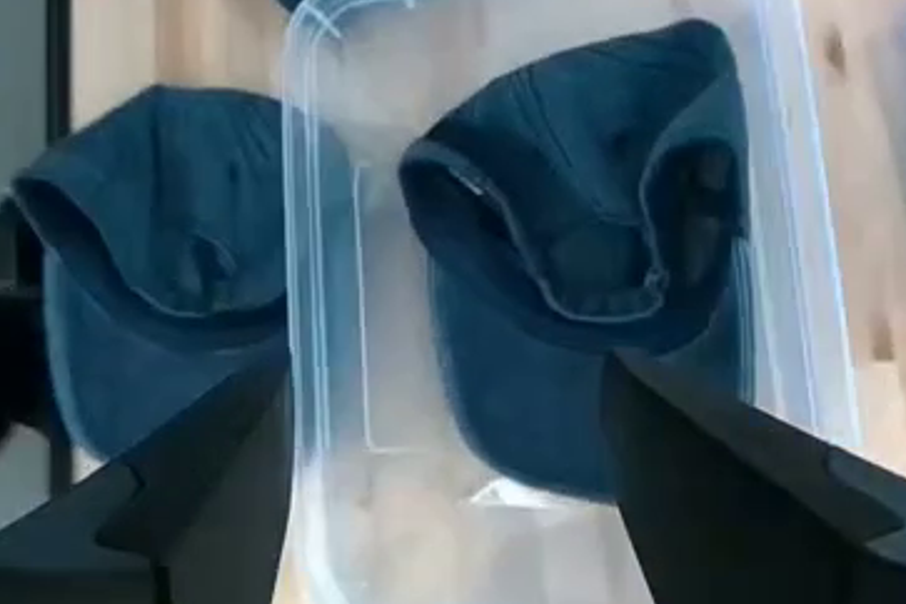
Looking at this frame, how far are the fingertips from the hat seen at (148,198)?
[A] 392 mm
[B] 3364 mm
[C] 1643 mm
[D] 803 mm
A
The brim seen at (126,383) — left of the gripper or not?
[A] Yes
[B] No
A
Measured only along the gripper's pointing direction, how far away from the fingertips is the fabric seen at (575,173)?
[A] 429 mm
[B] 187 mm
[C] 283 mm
C
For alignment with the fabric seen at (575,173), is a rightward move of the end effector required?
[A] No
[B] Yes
B
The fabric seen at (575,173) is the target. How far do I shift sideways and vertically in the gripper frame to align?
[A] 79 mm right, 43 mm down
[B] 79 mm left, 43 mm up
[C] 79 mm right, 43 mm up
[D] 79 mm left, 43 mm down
A
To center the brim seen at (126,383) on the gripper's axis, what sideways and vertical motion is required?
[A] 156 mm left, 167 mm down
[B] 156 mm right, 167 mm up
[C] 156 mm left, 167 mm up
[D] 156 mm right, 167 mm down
A
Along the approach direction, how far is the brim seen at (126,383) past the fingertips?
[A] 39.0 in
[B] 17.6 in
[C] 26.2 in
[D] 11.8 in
D
